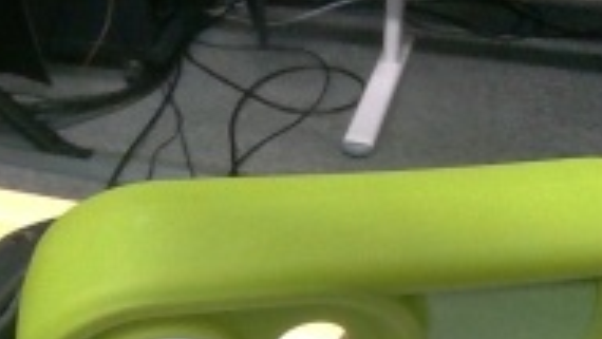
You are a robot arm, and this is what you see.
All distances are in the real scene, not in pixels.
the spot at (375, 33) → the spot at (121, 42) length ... 0.69 m.
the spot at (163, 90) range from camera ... 1.77 m.
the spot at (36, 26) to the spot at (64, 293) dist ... 1.77 m.
